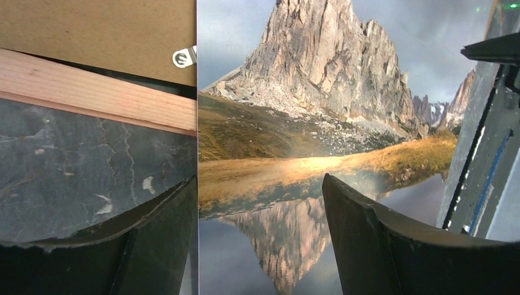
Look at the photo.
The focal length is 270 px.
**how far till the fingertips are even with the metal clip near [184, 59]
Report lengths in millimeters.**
33

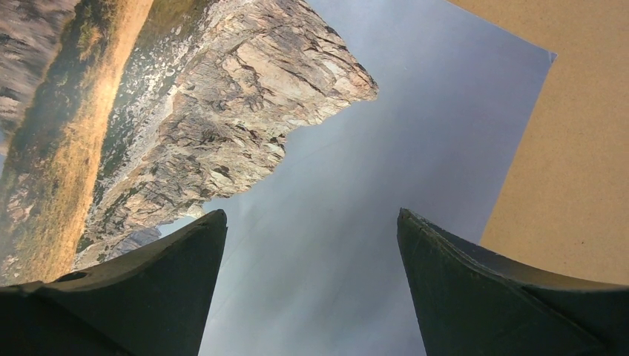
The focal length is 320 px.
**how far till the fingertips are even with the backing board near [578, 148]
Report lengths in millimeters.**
61

